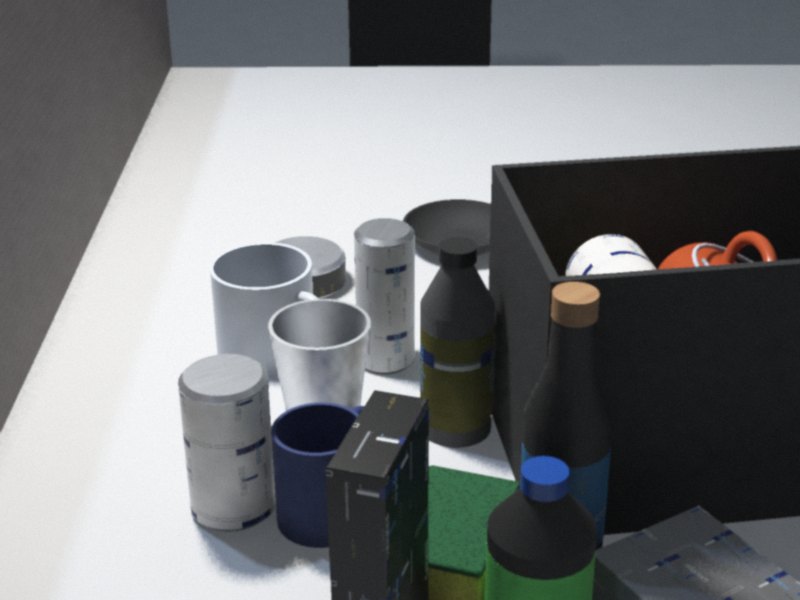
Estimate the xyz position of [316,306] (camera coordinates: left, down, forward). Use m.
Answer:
(0.070, 0.005, 1.135)

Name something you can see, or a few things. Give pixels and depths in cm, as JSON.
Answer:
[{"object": "can", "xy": [227, 441], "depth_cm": 98.4}]

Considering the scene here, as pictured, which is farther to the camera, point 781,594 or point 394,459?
point 781,594

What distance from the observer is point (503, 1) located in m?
4.44

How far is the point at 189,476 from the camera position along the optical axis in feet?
3.34

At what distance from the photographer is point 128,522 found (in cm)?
103.9

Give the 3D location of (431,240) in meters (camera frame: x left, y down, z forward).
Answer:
(-0.034, -0.063, 1.450)

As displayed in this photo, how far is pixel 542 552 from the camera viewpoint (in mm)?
841

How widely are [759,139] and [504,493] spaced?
0.86 meters

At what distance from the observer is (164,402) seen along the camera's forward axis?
1185 millimetres

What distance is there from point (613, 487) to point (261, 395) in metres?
0.27

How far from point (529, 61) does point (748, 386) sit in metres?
3.04

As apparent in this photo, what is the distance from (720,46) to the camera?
4.02m

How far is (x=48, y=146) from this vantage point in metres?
1.30

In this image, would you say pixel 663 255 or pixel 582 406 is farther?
pixel 663 255

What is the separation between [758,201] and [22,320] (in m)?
0.65

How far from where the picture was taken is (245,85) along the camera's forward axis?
74.31 inches

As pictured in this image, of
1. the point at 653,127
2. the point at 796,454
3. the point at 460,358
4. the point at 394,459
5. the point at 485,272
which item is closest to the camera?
the point at 394,459
